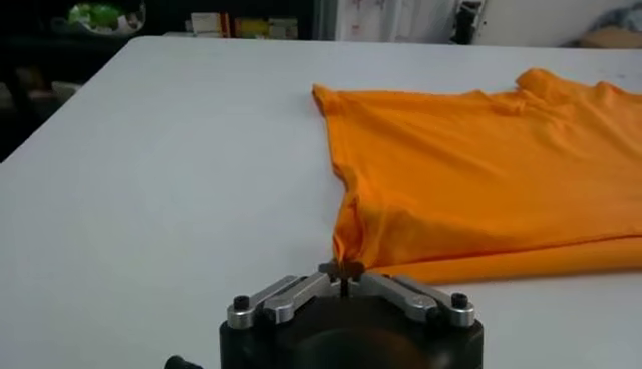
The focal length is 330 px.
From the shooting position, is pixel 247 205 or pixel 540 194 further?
pixel 540 194

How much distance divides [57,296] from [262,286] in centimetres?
12.7

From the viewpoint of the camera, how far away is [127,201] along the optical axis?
0.898 ft

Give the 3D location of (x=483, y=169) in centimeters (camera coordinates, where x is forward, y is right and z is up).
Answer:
(33.0, 16.2, 2.0)

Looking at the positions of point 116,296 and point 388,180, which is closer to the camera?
point 116,296

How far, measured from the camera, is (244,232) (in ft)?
0.84

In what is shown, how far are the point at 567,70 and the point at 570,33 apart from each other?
190.5 cm

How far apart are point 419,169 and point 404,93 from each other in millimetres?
145

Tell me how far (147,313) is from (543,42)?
2.52 meters

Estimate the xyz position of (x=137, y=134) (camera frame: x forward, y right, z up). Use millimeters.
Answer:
(348, -194, 58)

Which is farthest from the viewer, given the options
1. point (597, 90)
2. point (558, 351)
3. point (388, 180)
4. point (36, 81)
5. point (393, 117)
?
point (36, 81)

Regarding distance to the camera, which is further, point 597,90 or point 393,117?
point 597,90

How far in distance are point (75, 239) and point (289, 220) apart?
0.16 meters

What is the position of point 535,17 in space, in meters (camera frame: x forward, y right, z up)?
(1.896, 1.238, 0.996)

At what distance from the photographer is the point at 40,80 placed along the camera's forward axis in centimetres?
169.6

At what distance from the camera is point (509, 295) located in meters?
0.23

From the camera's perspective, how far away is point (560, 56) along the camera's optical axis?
648 mm

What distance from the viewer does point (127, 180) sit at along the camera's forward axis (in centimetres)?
29.2

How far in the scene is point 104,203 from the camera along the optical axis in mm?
270

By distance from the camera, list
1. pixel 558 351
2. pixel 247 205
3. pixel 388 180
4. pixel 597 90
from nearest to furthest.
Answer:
pixel 558 351
pixel 247 205
pixel 388 180
pixel 597 90

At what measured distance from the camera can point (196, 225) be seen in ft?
0.85

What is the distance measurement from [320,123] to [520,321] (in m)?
0.27

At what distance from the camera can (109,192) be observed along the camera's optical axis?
0.921ft
